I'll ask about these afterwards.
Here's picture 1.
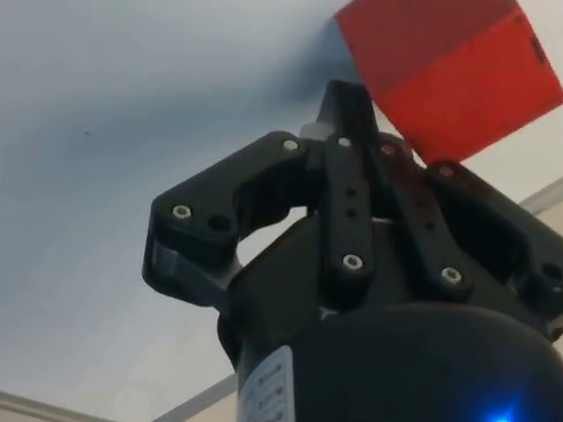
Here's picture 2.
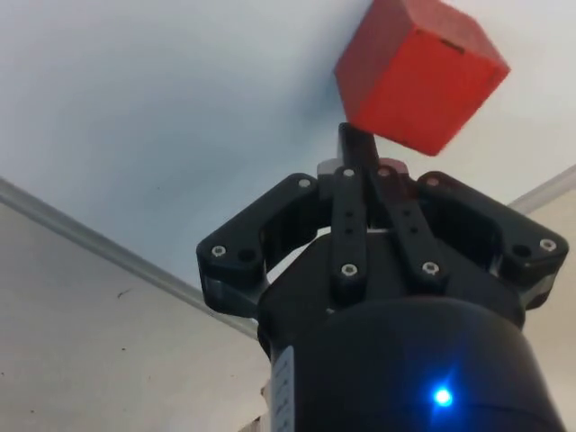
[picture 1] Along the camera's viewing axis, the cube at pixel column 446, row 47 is 19 cm out.
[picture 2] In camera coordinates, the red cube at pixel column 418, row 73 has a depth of 19 cm.
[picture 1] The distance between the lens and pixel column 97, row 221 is 31 cm.
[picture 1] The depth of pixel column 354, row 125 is 21 cm.
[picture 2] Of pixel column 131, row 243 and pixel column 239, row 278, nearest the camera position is pixel column 239, row 278.
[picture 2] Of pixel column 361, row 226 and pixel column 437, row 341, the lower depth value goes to pixel column 437, row 341.
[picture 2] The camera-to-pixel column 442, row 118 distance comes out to 20 cm.
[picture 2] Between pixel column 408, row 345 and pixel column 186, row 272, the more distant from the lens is pixel column 186, row 272.
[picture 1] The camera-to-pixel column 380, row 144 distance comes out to 19 cm.
